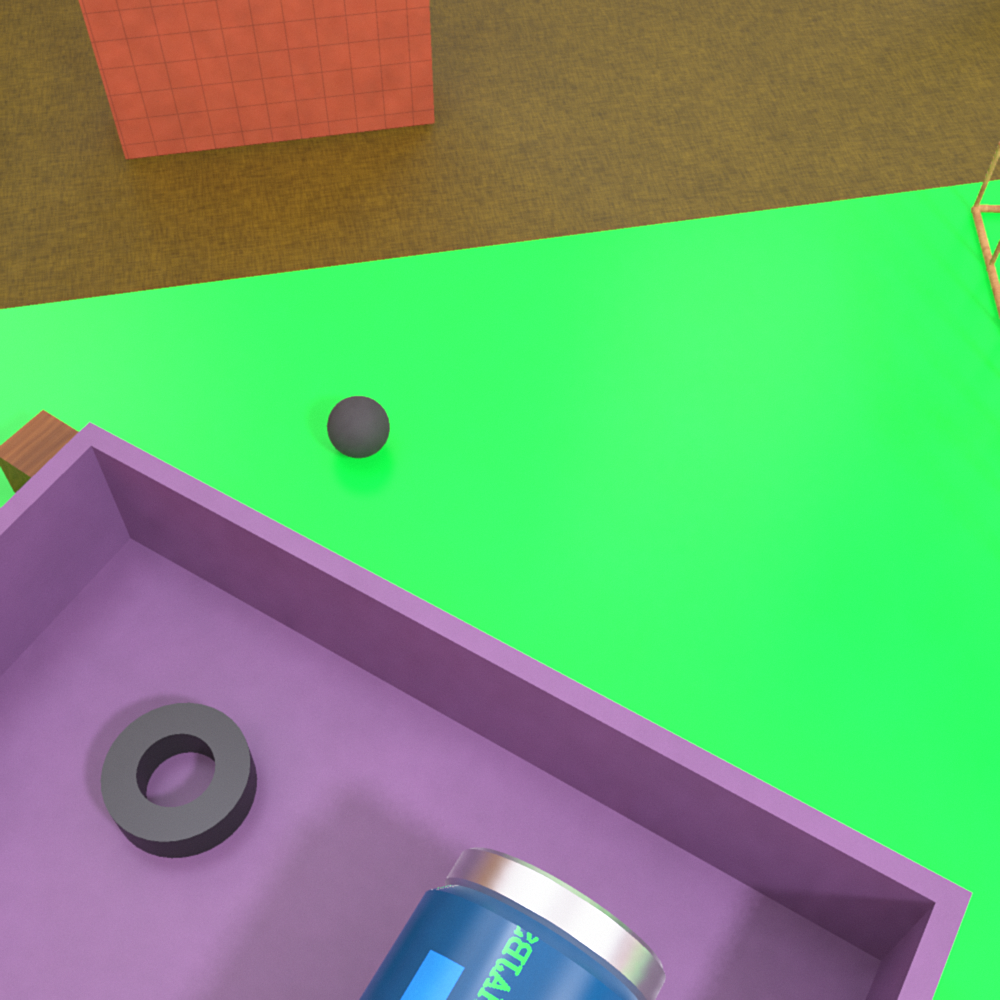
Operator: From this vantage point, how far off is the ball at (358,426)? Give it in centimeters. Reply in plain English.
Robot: In camera coordinates, the ball at (358,426) has a depth of 60 centimeters.
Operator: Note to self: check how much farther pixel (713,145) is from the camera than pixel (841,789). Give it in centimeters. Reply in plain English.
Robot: Depth-wise, pixel (713,145) exceeds pixel (841,789) by 156 centimeters.
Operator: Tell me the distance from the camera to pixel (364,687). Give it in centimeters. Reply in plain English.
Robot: Pixel (364,687) has a depth from the camera of 55 centimeters.
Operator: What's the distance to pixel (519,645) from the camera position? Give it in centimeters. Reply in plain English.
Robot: Relative to the camera, pixel (519,645) sits at a depth of 56 centimeters.
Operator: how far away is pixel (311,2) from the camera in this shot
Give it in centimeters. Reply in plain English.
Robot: The distance from the camera to pixel (311,2) comes out to 189 centimeters.
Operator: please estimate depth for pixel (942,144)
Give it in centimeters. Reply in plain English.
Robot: From the viewpoint of this photo, pixel (942,144) is 209 centimeters away.
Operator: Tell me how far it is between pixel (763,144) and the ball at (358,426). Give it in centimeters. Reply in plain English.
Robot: Measured point to point, pixel (763,144) and the ball at (358,426) are 167 centimeters apart.
